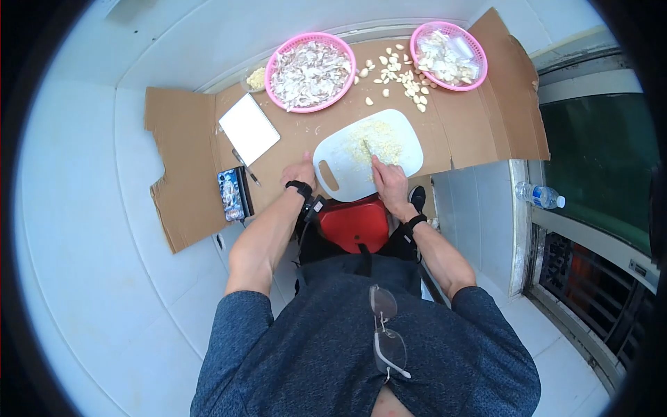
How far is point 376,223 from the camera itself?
3.159 feet

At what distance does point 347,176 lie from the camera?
61.8 cm

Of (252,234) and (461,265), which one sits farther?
(461,265)

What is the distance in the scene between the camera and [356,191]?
0.63 metres

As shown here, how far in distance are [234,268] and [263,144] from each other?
0.44 m

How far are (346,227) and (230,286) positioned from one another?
746 mm

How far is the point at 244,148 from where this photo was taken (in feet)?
1.98

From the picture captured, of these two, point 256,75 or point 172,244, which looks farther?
point 256,75

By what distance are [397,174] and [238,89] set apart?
0.58 m

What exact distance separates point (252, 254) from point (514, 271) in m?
0.90

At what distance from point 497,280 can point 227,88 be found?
4.337ft

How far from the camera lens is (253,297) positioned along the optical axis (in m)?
0.25

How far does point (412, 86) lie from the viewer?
21.34 inches

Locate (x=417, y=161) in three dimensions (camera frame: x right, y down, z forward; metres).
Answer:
(0.230, -0.162, 0.597)

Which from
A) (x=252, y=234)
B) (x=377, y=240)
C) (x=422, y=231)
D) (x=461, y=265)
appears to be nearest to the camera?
(x=252, y=234)

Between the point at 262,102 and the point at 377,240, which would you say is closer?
the point at 262,102

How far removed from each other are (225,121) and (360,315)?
2.254ft

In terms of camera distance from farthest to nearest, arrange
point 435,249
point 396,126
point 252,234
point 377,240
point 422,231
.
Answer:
point 377,240
point 396,126
point 422,231
point 435,249
point 252,234

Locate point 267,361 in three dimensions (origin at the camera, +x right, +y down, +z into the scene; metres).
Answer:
(-0.082, 0.165, 0.191)

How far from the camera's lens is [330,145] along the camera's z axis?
602 millimetres

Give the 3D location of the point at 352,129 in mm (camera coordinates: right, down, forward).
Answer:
(35, -247, 579)

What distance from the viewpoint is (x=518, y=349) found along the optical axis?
0.16 metres

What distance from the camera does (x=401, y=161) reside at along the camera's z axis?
0.60 m
